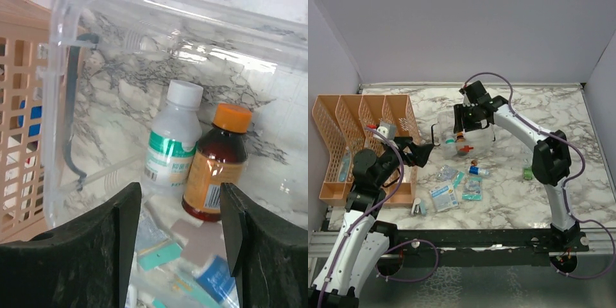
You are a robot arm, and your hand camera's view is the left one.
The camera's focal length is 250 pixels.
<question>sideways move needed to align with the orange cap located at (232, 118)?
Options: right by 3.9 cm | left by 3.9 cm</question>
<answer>right by 3.9 cm</answer>
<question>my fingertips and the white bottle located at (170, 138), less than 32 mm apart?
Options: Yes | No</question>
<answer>No</answer>
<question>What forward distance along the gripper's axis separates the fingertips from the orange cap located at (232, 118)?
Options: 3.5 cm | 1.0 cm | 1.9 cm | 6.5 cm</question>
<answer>6.5 cm</answer>
